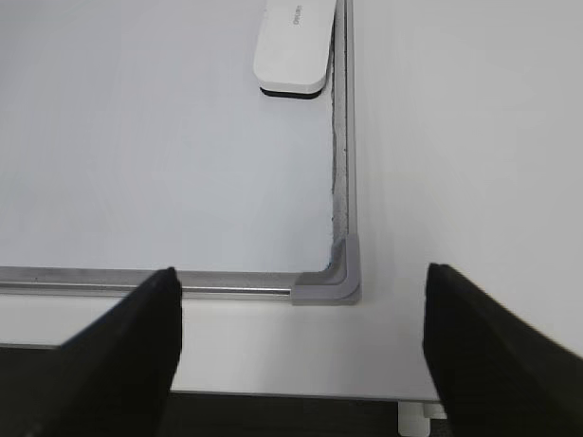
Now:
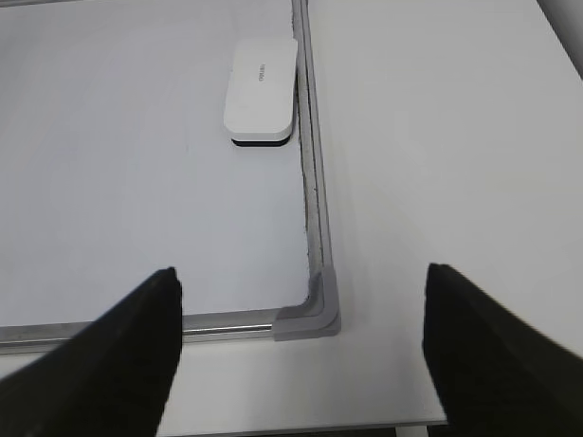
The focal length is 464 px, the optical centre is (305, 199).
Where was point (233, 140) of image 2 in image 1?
[261, 89]
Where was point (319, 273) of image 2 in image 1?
[343, 240]
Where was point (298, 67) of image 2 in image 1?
[336, 11]
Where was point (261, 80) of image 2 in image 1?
[296, 23]
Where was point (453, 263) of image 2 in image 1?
[486, 241]
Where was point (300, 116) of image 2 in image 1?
[335, 66]
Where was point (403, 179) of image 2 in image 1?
[440, 146]
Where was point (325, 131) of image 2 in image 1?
[360, 85]
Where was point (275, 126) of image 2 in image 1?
[307, 77]
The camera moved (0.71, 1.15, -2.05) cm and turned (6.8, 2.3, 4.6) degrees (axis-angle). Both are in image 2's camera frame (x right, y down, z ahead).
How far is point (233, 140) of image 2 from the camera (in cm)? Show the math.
In image 1: (261, 89)
Lens distortion: small
Without the rotation = (261, 89) rotated by (-6.8, -2.3, -4.6) degrees = (237, 150)
Disparity in y = 150 - 140 = 10 px
Pixels from centre = 150 - 199 = -49 px
Depth = (focal length × move down - pixels from centre × move ahead) / disparity = (464 × 1.15 - (-49) × (-2.05)) / 10 = (533.6 - 100.45) / 10 = 433.15 / 10 = 43.3 cm
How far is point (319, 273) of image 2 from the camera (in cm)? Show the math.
In image 1: (343, 240)
Lens distortion: small
Without the rotation = (343, 240) rotated by (-6.8, -2.3, -4.6) degrees = (330, 294)
Disparity in y = 294 - 273 = 21 px
Pixels from centre = 294 - 199 = 95 px
Depth = (focal length × move down - pixels from centre × move ahead) / disparity = (464 × 1.15 - 95 × (-2.05)) / 21 = (533.6 - (-194.75)) / 21 = 728.35 / 21 = 34.7 cm
